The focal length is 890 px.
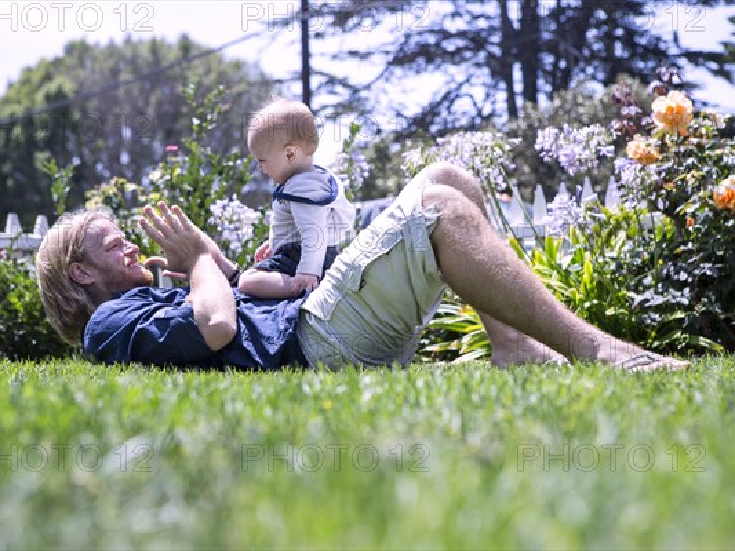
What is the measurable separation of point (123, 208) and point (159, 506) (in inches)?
232

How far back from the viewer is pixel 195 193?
19.6 feet

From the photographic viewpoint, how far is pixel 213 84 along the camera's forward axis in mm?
27487

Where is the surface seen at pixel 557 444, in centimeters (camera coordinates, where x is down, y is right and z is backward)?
(26, 30, -140)

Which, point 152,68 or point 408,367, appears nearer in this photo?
point 408,367

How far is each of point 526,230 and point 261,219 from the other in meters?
1.99

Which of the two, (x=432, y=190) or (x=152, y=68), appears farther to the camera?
(x=152, y=68)

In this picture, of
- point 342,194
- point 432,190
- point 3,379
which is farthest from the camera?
point 342,194

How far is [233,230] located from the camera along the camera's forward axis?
5.95 metres

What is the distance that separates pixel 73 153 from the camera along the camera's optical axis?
1118 inches

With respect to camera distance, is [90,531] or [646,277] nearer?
[90,531]

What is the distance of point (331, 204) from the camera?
11.9ft

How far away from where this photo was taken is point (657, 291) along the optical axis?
4.41 metres

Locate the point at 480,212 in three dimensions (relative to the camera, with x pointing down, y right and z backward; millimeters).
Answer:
(-206, 371, -2928)

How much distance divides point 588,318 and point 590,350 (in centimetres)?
197

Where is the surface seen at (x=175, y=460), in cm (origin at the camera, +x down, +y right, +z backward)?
(27, -28, -133)

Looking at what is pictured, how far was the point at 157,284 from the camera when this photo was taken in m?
6.81

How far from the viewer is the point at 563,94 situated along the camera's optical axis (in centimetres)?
1612

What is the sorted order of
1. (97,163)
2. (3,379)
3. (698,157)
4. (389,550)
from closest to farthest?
(389,550)
(3,379)
(698,157)
(97,163)

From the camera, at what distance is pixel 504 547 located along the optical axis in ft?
2.97

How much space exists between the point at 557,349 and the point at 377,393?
3.53 feet

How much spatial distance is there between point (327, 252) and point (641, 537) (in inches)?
109

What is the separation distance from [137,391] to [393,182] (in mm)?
14138
